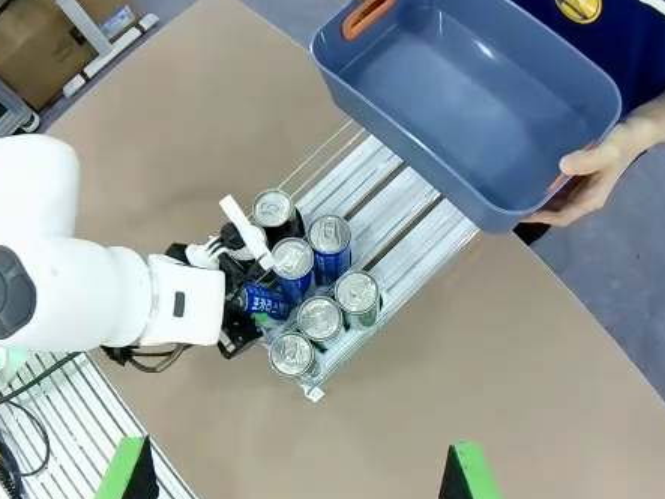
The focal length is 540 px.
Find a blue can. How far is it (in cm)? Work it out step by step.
Pixel: (293, 254)
Opposite edges: (275, 272), (313, 269)
Span in pixels = sqrt((313 - 275)^2 + (272 - 269)^2) = 38 px
Physical span: about 4.3 cm
Depth = focal length * physical span / span in pixels = 540 * 4.3 / 38 = 61.1 cm
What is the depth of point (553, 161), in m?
0.510
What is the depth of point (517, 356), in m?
0.705
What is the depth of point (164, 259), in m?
0.457
